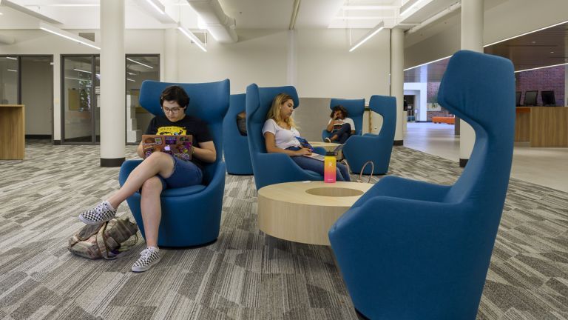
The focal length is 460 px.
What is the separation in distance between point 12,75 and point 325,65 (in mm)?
10591

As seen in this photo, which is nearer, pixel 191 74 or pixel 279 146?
pixel 279 146

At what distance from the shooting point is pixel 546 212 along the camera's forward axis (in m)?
4.46

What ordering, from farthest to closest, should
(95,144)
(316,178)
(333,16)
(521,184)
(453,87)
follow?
(95,144)
(333,16)
(521,184)
(316,178)
(453,87)

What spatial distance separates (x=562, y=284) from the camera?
257 cm

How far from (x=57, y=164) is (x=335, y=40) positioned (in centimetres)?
843

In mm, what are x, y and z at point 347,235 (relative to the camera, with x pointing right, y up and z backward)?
(248, -291, -1786)

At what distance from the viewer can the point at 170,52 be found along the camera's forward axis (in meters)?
13.4

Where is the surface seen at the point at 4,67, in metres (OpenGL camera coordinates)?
(-9.34, 3.08, -15.41)

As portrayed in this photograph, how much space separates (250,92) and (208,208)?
1.63 meters

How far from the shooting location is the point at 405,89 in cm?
4003

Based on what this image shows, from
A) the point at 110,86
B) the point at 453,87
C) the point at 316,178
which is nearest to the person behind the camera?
the point at 453,87

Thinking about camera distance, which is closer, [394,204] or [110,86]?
[394,204]

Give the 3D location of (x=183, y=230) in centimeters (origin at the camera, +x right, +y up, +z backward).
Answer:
(-68, -48, -312)

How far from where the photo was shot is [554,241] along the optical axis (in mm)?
3430

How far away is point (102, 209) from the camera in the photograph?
9.37 ft

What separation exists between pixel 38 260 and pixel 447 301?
8.25ft

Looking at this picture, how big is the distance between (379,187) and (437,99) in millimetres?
712

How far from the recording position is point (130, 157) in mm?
10094

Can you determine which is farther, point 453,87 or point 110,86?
point 110,86

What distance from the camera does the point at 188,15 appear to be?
13.5m

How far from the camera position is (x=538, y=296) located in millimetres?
2391

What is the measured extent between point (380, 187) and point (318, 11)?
32.1 ft
